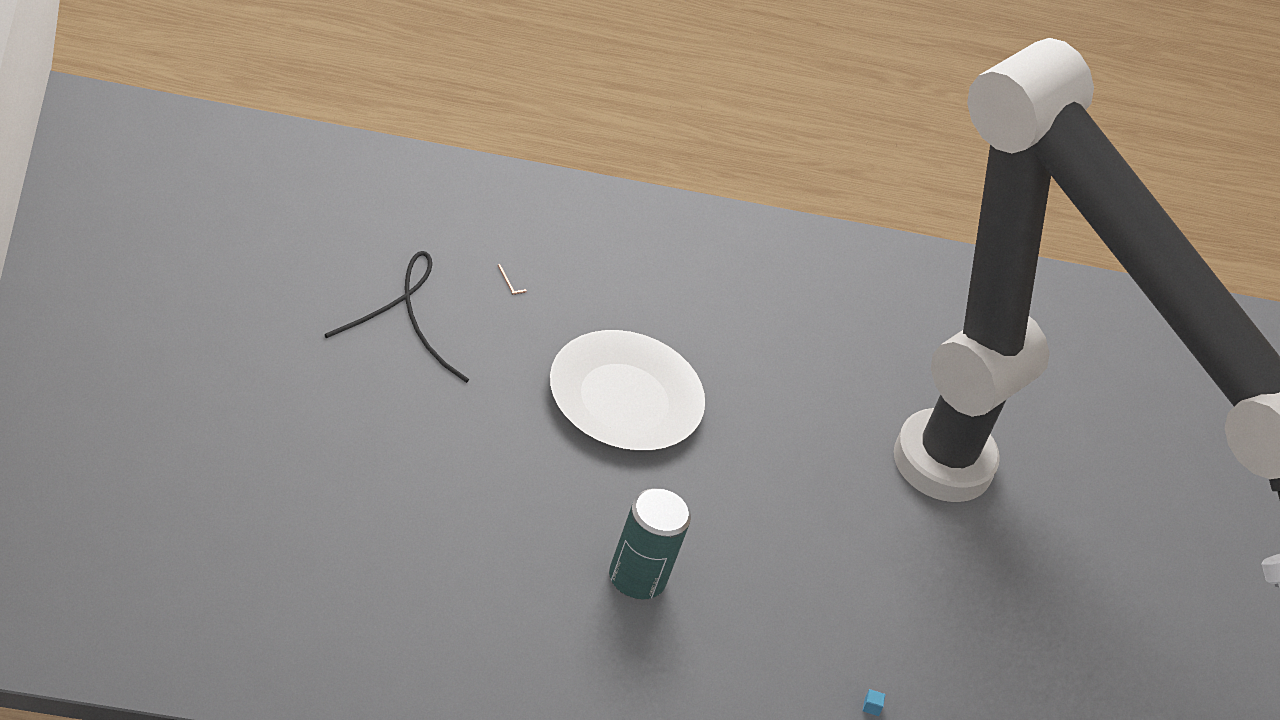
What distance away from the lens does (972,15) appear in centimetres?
555.7

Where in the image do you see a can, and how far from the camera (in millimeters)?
[649, 543], 3339 millimeters

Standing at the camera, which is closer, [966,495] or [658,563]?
[658,563]

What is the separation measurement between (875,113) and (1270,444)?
2.101m

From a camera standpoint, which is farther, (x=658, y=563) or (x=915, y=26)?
(x=915, y=26)

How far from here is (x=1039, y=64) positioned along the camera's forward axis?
10.742ft

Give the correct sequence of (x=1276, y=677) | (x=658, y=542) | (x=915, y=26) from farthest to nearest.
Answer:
(x=915, y=26), (x=1276, y=677), (x=658, y=542)

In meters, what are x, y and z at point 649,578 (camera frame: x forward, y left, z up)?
(3.381, -0.010, -0.240)

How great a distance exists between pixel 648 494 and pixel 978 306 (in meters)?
0.434

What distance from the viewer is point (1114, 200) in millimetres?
3281

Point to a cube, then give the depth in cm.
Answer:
(873,702), 336.7 cm

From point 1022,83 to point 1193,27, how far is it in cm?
253.4

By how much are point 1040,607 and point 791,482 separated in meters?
0.320

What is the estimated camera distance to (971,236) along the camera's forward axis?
16.924 ft

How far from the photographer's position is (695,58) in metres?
5.302

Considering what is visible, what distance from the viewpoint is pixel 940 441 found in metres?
3.591

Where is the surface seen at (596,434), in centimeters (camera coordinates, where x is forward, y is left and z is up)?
(354.1, 5.0, -8.6)

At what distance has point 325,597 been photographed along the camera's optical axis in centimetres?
331.6

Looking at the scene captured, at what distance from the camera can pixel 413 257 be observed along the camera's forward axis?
12.072ft
